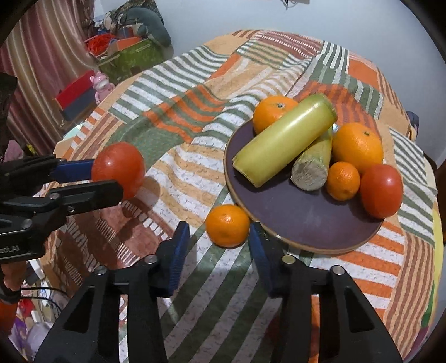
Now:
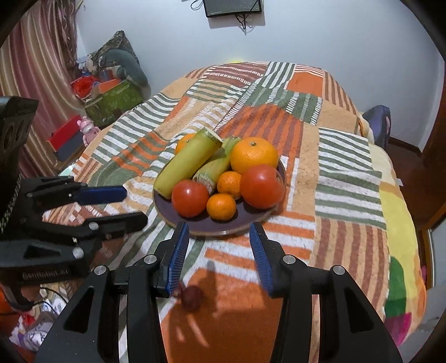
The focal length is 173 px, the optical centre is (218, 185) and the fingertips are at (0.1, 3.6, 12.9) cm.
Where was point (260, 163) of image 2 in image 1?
[376, 160]
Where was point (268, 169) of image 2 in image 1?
[393, 171]
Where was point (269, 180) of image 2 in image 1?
[397, 186]
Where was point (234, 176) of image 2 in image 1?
[352, 171]
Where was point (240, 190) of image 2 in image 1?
[359, 190]
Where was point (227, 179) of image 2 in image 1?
[346, 174]
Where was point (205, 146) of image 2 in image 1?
[324, 119]
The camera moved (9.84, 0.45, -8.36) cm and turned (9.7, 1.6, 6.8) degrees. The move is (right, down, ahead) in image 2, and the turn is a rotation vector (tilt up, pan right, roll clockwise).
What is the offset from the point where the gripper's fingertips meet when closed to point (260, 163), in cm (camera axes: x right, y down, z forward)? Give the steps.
Same point in image 1: (376, 160)
Lens distortion: too large to triangulate
Estimated depth ≈ 18.9 cm
Right of the camera ≈ 4.8 cm
Down from the camera ≈ -2.4 cm
From the fingertips = (right, down, depth) − fingertips = (4.8, -2.4, 18.9) − (0.1, 3.6, 12.9) = (4.7, -6.0, 6.0) cm
Would closing now pinch that exact spot? no
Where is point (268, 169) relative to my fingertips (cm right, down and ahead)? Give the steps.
Same point in image 1: (393, 171)
Lens distortion: too large to triangulate
Estimated depth ≈ 17.7 cm
Right of the camera ≈ 5.3 cm
Down from the camera ≈ -1.7 cm
From the fingertips = (right, down, depth) − fingertips = (5.3, -1.7, 17.7) − (0.1, 3.6, 12.9) = (5.2, -5.3, 4.8) cm
Would closing now pinch that exact spot? no
